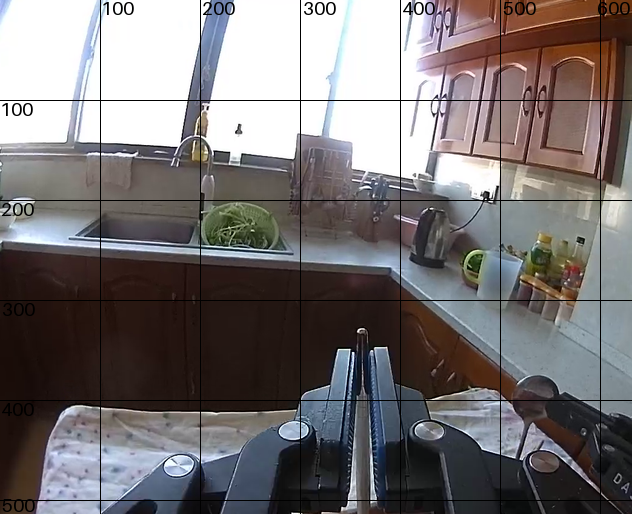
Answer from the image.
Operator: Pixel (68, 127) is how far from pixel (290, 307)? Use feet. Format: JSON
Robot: {"answer_ft": 4.8}
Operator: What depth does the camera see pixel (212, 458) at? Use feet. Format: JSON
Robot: {"answer_ft": 1.5}
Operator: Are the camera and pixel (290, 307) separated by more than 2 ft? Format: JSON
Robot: {"answer": true}
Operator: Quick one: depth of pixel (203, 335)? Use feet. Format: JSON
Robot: {"answer_ft": 4.1}
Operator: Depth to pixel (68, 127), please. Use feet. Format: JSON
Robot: {"answer_ft": 5.0}
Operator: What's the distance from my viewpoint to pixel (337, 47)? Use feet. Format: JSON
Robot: {"answer_ft": 5.8}
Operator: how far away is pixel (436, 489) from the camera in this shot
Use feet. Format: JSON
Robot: {"answer_ft": 0.2}
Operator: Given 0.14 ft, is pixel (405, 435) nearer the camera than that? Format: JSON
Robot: {"answer": false}
